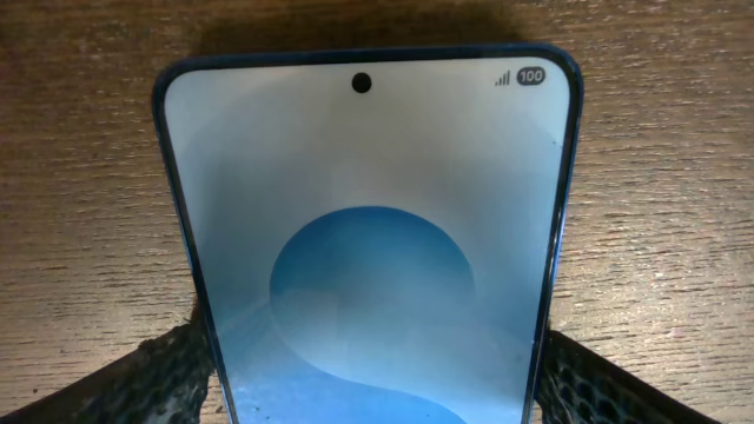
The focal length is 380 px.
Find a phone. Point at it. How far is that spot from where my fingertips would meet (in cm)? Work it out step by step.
Where the fingertips would meet: pixel (373, 348), depth ≈ 9.5 cm
Phone: pixel (370, 164), depth ≈ 7.1 cm
Forward = object depth − fingertip depth = 7.1 − 9.5 = -2.4 cm
Right of the fingertips ≈ 0.0 cm
Down from the fingertips ≈ -4.3 cm
Straight-line distance = √(forward² + right² + down²) = √((-2.4)² + 0.0² + (-4.3)²) = 4.9 cm
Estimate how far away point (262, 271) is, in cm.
7.9
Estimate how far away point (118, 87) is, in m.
0.077
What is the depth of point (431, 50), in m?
0.064
